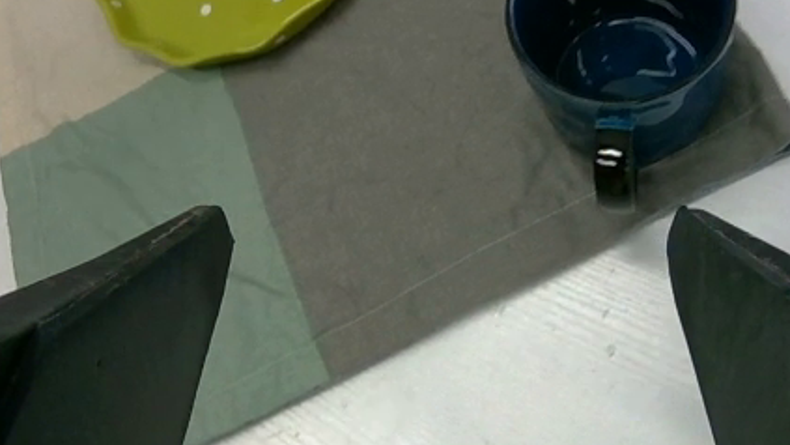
Question: How far in front of the tool tip does the cup at <624, 28> sit along the approach axis, ignoring sideways offset?
Answer: 18.9 centimeters.

Question: does the gripper need to shift left to line up with the cup at <624, 28>
Answer: No.

